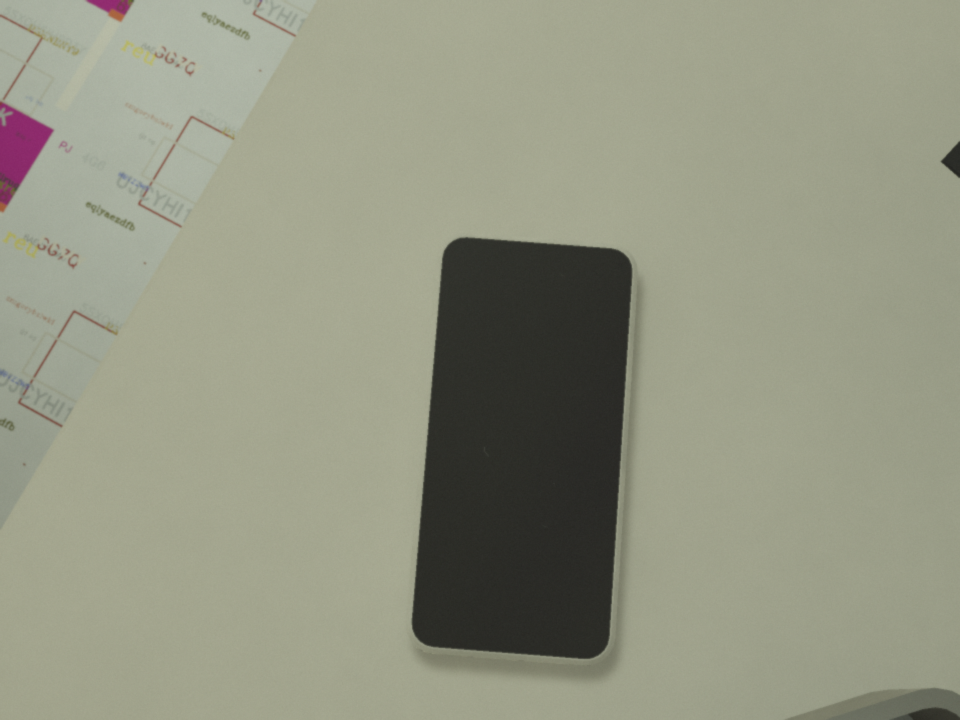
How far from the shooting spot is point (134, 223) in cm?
131.1

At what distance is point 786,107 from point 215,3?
0.798 m

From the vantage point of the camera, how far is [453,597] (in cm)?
58.9

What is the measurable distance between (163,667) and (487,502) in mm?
122

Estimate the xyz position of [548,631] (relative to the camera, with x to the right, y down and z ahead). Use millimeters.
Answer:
(23, 90, 587)

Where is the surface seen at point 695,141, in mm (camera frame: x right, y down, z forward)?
(77, -78, 629)

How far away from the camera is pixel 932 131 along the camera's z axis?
0.630 m

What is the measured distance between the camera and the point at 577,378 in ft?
1.981

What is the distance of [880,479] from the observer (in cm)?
60.6

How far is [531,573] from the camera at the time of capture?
0.591m

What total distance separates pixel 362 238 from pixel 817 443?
173 mm

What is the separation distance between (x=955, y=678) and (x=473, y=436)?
7.12 inches

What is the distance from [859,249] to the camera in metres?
0.621

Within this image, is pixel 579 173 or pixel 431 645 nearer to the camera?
pixel 431 645

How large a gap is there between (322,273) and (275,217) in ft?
0.087

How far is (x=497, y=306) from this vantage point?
1.997ft

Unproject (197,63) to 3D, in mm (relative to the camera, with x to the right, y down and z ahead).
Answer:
(-213, -224, 1335)

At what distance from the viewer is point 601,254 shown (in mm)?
612

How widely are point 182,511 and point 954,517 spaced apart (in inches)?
10.37
